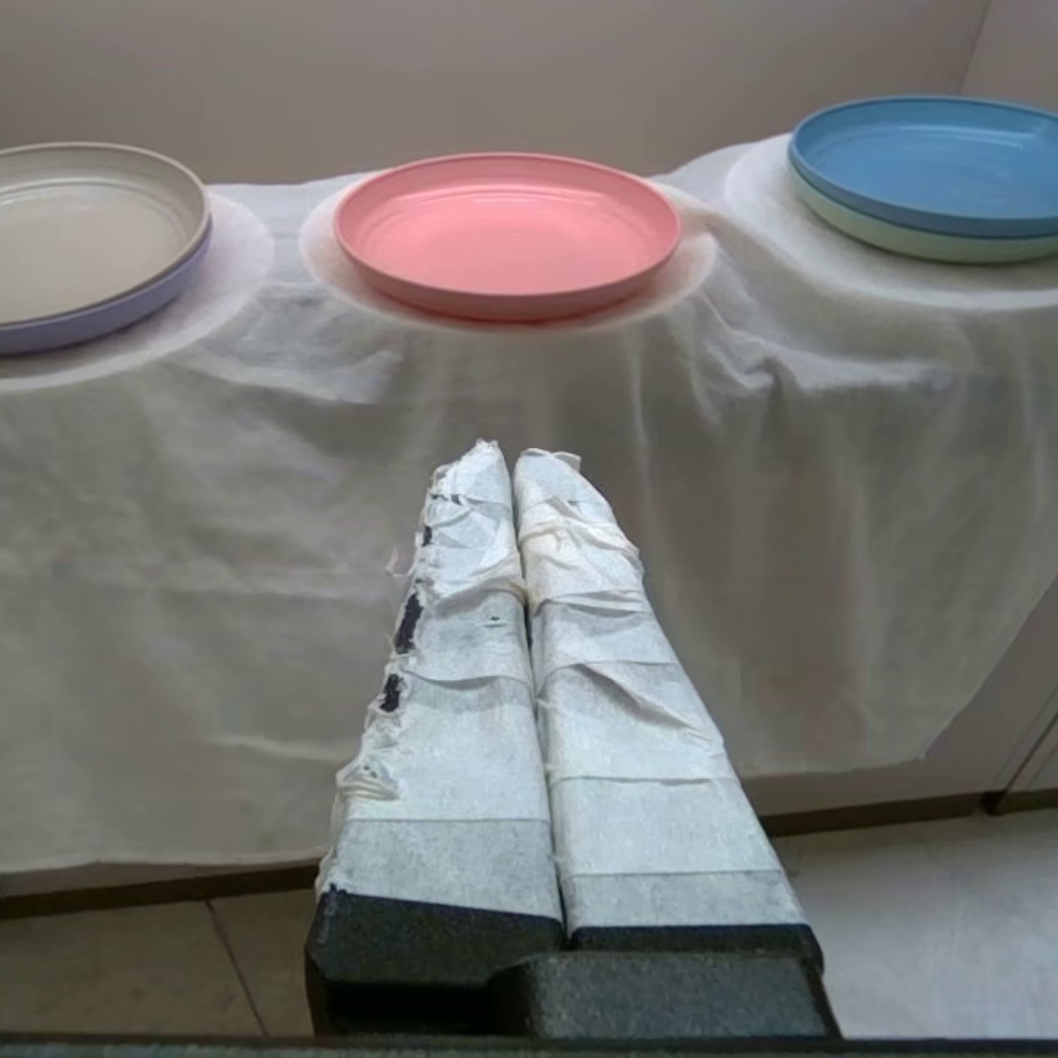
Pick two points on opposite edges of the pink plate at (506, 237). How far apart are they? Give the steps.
Physical size ≈ 19.4 cm
Endpoints: (337, 237), (679, 237)
Apparent size = 679 − 337 = 342 px
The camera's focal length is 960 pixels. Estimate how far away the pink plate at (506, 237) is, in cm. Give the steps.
Depth = focal length × physical size ÷ apparent size = 960 × 19.4 ÷ 342 = 54.5 cm
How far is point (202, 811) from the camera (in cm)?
50.5
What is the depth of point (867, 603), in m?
0.56
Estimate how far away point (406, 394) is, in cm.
48.7
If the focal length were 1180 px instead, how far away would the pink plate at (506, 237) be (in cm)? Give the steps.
Depth = focal length × physical size ÷ apparent size = 1180 × 19.4 ÷ 342 = 66.9 cm
